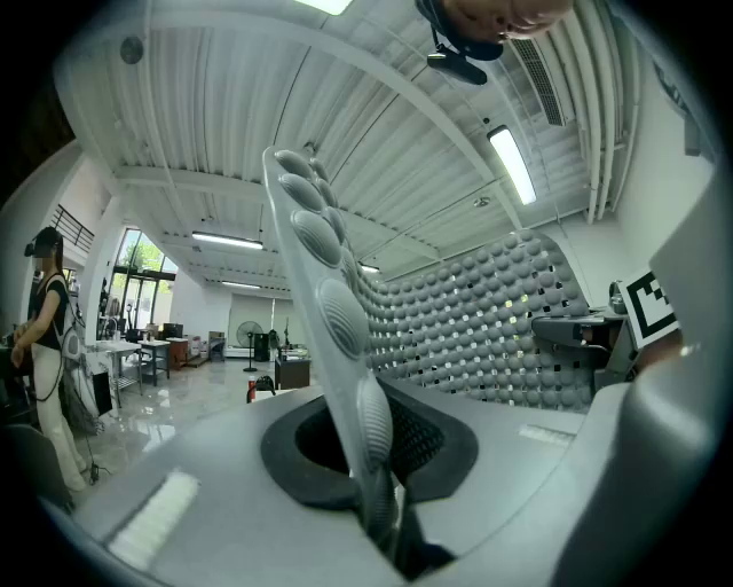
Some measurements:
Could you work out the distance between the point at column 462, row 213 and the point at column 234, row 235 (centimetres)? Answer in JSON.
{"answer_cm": 394.0}

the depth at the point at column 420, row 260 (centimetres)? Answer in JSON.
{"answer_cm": 403.3}

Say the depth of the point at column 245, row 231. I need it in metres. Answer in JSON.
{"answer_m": 2.576}

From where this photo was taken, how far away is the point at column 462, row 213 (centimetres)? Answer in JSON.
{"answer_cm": 233.4}

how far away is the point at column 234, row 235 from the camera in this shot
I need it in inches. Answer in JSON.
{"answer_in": 104.6}

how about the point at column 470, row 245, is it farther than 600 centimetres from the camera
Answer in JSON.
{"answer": false}

